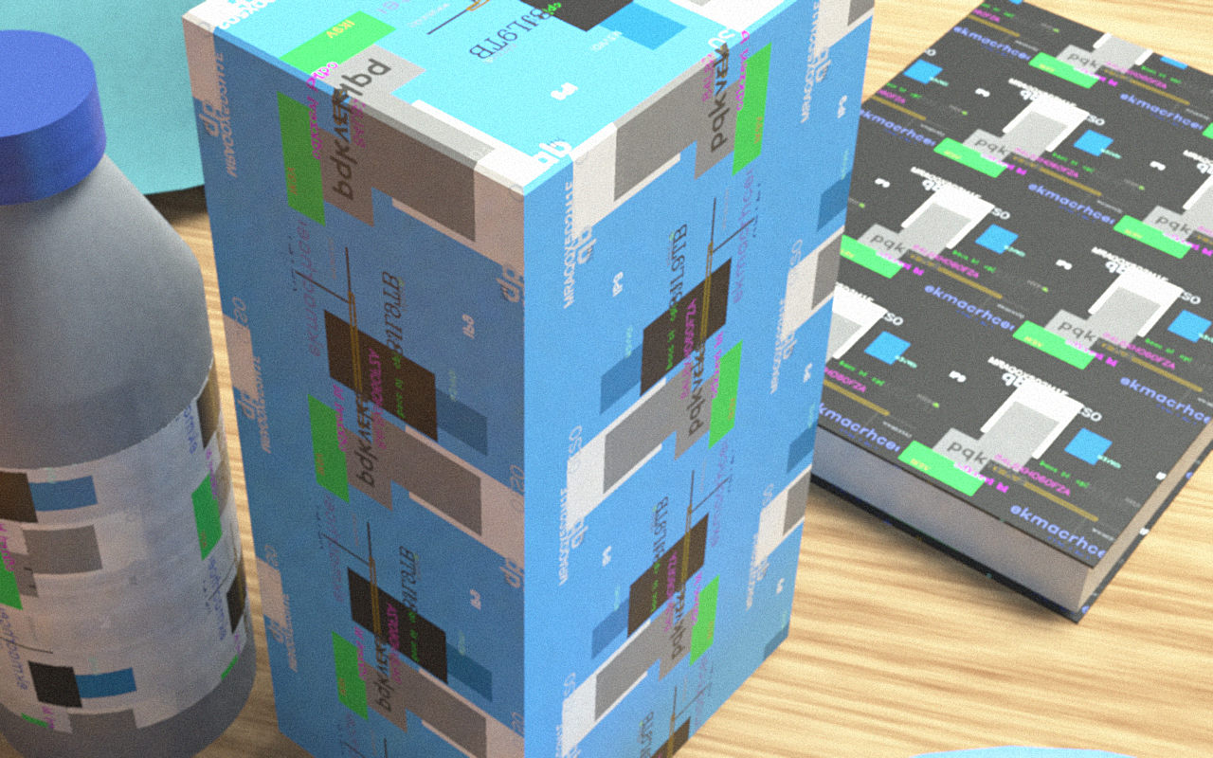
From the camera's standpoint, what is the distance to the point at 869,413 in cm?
45.3

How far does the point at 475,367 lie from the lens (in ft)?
0.95

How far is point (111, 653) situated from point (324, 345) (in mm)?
93

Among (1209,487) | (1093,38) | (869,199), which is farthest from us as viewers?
(1093,38)

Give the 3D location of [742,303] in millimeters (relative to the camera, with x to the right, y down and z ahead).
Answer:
(23, -12, 333)

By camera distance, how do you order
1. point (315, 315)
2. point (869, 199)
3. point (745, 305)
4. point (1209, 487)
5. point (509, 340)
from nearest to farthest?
point (509, 340) < point (315, 315) < point (745, 305) < point (1209, 487) < point (869, 199)

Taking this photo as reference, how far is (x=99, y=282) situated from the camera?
0.33 meters

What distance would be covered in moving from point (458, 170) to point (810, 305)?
0.10m

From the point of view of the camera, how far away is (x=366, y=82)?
0.28 meters

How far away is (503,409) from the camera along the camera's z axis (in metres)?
0.29

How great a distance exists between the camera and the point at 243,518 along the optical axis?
17.71 inches

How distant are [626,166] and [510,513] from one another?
59 millimetres

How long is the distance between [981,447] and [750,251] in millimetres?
139

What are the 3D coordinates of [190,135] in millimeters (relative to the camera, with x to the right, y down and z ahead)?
(-111, -65, 537)

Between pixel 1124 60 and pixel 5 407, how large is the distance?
35.0 cm

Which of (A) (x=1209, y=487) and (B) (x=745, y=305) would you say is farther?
(A) (x=1209, y=487)

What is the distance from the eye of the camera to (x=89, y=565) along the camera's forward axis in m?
0.35

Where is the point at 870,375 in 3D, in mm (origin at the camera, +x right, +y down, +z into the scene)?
(61, -1, 462)

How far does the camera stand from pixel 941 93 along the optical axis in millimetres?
547

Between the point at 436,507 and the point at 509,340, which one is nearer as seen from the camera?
the point at 509,340

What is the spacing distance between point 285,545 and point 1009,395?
181 mm

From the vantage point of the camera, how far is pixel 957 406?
45.6cm
